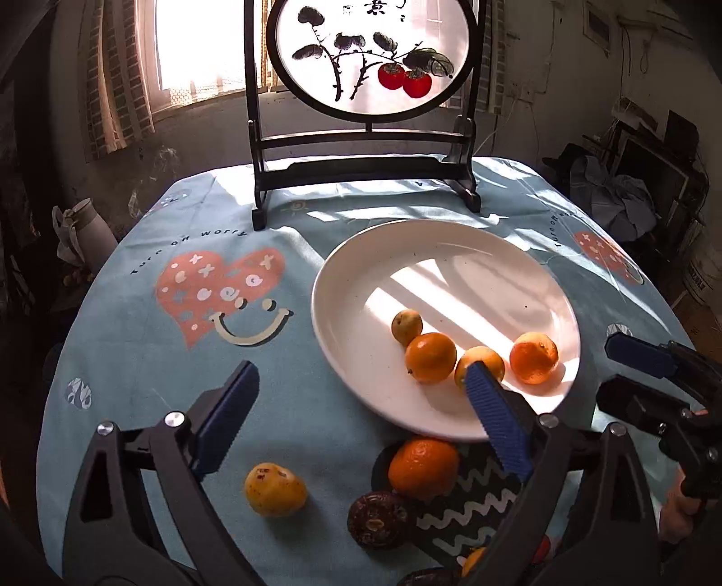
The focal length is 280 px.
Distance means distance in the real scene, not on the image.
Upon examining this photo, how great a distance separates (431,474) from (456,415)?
0.06m

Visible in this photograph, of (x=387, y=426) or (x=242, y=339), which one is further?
(x=242, y=339)

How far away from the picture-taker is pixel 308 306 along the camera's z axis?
26.7 cm

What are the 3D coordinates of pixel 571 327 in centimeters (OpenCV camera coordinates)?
(20.3, 4.1, 21.0)

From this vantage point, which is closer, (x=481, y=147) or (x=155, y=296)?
(x=155, y=296)

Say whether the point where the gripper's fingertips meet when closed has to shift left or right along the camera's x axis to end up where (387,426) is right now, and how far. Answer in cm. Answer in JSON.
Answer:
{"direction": "right", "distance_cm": 1.9}

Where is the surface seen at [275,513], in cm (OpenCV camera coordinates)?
(-5.2, 13.8, 12.0)

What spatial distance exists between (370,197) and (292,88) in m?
0.22

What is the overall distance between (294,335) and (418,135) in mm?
359

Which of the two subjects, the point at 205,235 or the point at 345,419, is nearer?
the point at 345,419

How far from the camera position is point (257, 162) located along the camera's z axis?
357mm

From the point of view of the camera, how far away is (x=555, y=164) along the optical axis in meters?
0.96

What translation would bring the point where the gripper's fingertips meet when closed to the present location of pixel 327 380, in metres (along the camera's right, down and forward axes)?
(-0.027, 0.041, 0.081)

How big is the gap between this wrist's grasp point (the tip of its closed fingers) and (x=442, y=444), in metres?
0.08

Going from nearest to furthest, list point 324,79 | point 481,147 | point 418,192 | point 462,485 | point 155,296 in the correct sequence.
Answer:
point 462,485
point 155,296
point 324,79
point 418,192
point 481,147

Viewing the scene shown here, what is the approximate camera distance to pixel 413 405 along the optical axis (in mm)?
188

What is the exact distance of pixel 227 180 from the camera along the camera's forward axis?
49.2cm

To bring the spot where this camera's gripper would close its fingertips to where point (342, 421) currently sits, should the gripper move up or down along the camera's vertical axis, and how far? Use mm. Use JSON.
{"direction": "down", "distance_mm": 66}

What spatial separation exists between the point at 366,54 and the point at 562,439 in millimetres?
448

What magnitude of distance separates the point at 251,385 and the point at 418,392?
0.14m

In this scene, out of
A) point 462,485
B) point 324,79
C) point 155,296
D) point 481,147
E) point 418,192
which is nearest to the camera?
point 462,485

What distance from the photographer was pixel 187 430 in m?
0.06

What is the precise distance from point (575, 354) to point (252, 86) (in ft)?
1.62

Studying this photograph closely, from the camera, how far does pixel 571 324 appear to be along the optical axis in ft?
0.69

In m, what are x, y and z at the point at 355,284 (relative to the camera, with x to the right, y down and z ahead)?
(-0.005, -0.002, 0.278)

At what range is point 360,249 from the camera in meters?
0.30

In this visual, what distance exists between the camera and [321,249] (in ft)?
1.07
